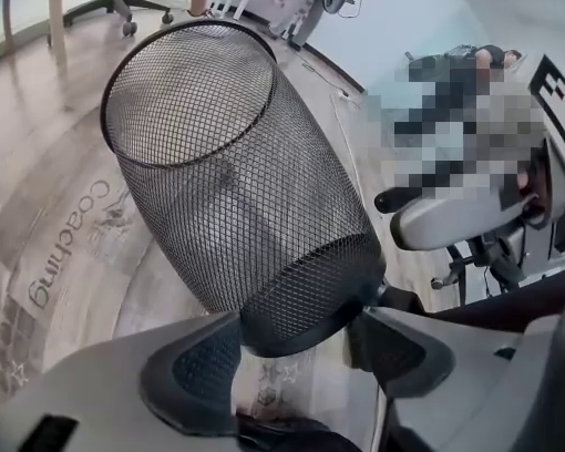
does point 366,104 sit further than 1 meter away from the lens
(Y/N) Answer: Y
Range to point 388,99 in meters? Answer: approximately 2.03 meters
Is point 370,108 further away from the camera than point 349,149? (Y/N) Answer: Y
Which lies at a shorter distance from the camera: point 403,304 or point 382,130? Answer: point 403,304
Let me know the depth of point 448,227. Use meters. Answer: approximately 0.06 meters
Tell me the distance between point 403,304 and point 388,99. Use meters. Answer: approximately 3.24 meters
